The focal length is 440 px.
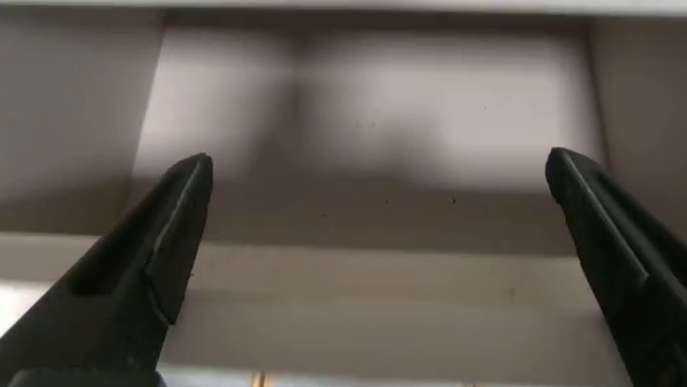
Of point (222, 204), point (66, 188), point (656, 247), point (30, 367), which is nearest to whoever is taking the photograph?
point (30, 367)

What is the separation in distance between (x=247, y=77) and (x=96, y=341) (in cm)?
30.2

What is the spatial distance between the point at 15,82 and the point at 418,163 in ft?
0.808

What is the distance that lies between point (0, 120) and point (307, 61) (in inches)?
8.26

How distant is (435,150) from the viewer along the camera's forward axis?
0.331 meters

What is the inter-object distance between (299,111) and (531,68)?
0.609 feet

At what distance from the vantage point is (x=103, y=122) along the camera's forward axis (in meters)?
0.269

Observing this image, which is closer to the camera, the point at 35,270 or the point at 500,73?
the point at 35,270

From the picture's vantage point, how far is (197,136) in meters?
0.337

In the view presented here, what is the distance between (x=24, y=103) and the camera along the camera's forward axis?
215mm

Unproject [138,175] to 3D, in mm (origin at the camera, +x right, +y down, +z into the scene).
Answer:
(-149, -13, 321)

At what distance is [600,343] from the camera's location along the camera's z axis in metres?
0.109

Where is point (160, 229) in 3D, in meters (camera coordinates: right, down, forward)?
(-0.039, 0.008, 0.094)

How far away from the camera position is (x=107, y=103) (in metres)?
0.274

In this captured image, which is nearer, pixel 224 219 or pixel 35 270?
pixel 35 270

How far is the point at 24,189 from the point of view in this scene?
0.690ft

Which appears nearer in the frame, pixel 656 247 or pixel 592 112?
pixel 656 247

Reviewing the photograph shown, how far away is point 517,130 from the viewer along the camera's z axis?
0.333 metres

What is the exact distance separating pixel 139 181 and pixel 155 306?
252mm

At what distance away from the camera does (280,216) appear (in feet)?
1.059

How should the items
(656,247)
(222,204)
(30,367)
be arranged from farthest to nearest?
1. (222,204)
2. (656,247)
3. (30,367)

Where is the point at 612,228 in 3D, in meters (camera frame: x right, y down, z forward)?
(0.061, 0.008, 0.099)

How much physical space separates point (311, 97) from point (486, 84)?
13.7 cm
